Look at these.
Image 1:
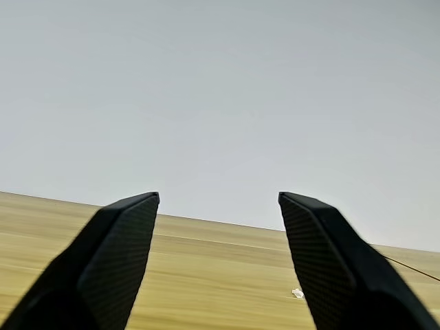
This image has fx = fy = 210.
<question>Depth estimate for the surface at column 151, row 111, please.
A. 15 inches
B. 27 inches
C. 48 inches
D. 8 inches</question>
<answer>B.</answer>
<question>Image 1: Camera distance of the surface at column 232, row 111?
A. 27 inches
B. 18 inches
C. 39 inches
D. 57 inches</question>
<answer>A.</answer>
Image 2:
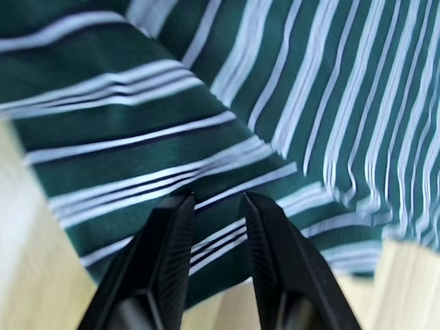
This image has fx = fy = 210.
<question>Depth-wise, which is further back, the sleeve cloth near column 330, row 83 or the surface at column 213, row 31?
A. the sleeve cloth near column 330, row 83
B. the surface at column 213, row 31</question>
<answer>A.</answer>
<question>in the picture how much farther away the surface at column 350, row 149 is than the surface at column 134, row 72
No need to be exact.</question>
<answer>2 inches</answer>
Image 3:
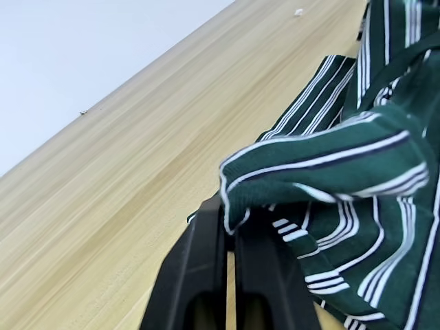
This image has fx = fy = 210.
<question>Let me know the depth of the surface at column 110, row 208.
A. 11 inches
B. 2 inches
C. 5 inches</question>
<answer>A.</answer>
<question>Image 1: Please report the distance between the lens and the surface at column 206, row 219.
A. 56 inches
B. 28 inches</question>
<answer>B.</answer>
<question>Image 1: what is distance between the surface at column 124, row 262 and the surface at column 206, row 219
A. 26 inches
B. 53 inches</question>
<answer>A.</answer>
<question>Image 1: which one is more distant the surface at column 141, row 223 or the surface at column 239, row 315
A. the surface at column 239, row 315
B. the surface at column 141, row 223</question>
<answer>A.</answer>
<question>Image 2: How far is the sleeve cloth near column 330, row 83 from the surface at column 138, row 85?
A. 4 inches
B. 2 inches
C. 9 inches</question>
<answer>A.</answer>
